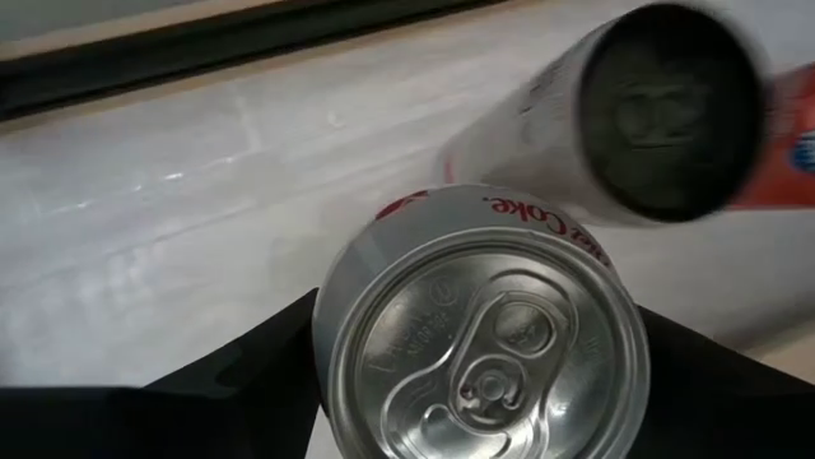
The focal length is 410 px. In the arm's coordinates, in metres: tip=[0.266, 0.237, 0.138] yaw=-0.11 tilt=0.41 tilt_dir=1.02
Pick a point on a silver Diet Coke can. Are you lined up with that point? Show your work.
Silver Diet Coke can: at (478, 338)
Going straight down, the gripper lands at: (449, 306)
Offset right in the picture ~ -0.005 m (measured parallel to the ground, though from here the point appears right of the landing spot)
Offset up in the picture ~ 0.000 m
Picture right, in the arm's axes = (cos(yaw), sin(yaw)) = (cos(-0.11), sin(-0.11)) = (0.994, -0.110)
Picture up, in the arm's axes = (-sin(yaw), cos(yaw)) = (0.110, 0.994)
Move = offset right * picture right + offset up * picture up = -0.005 * (0.994, -0.110) + 0.000 * (0.110, 0.994) = (-0.005, 0.001) m
New position = tip + move = (0.266, 0.237) + (-0.005, 0.001) = (0.261, 0.238) m
Distance to move = sqrt((-0.005)**2 + 0.001**2) = 0.005 m
Lined up (within 0.02 m)? 0.005 < 0.02, so yes
